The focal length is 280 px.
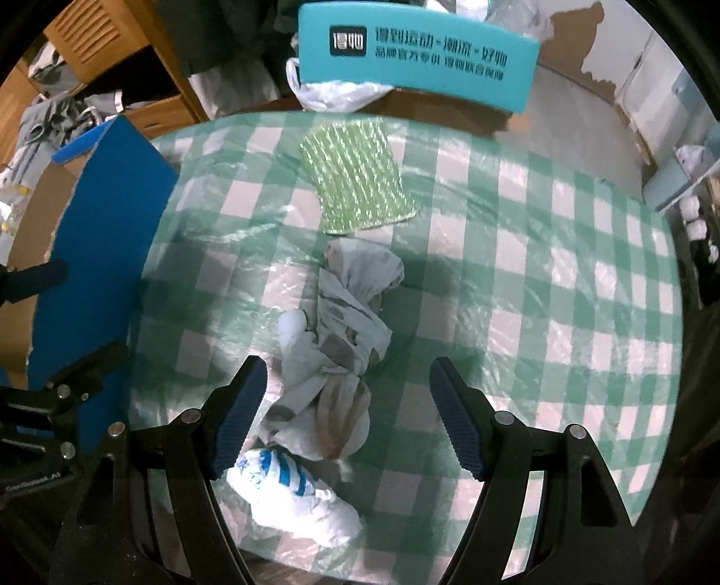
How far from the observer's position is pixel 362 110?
0.38 meters

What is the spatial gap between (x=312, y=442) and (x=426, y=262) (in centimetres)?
15.3

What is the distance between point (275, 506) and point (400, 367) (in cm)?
12.9

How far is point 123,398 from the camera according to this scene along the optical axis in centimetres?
18.3

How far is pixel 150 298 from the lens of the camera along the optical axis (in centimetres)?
20.4

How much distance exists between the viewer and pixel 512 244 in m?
0.21

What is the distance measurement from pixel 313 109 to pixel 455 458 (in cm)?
46.7

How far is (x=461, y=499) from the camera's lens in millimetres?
156

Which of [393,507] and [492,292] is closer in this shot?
[393,507]

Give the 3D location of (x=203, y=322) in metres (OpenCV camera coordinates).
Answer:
(-0.117, 0.026, 0.200)

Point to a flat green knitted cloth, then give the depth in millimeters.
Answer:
(356, 180), 211 millimeters

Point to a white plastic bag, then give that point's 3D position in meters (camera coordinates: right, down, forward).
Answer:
(333, 95), at (-0.022, -0.286, 0.332)

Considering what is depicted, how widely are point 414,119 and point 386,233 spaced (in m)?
0.31

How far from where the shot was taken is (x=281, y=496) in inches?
4.88

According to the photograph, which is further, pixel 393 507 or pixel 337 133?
pixel 337 133

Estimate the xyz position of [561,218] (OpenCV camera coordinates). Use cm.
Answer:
(20.3, -7.0, 20.0)

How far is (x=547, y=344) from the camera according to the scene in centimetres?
18.8

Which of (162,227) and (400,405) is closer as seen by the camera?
(400,405)

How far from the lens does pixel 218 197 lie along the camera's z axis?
22.3cm
